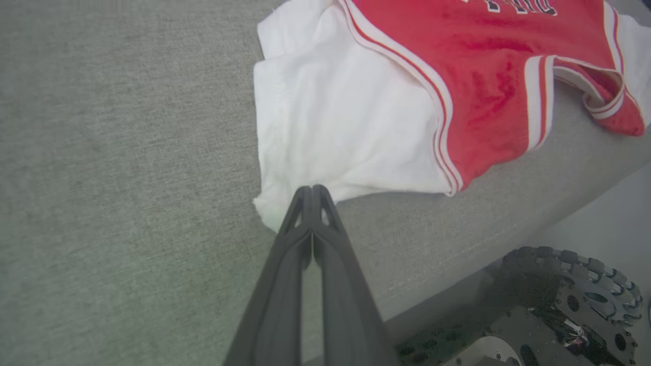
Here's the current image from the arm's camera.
the spot at x=336, y=265 depth estimate = 7 centimetres
which farther the spot at x=360, y=14 or the spot at x=205, y=245 = the spot at x=360, y=14
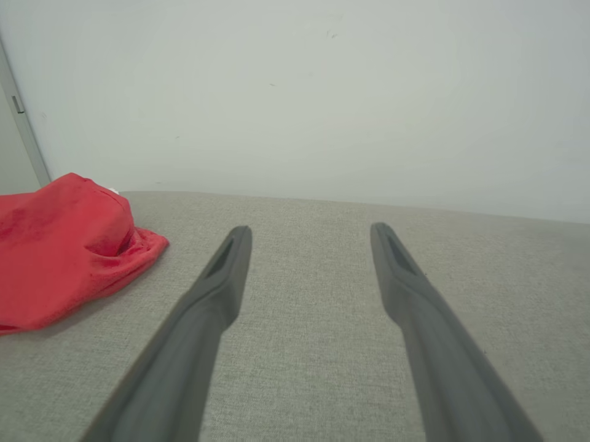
the spot at x=154, y=61 depth estimate = 59 centimetres
which farther the spot at x=139, y=153 or the spot at x=246, y=35 = the spot at x=139, y=153
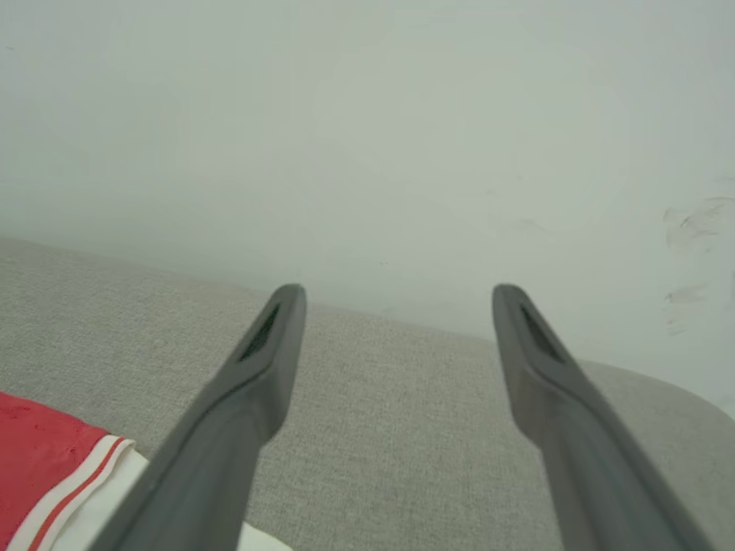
the spot at x=79, y=446 depth estimate = 25 centimetres
which farther the spot at x=547, y=410 or the spot at x=169, y=141 = the spot at x=169, y=141
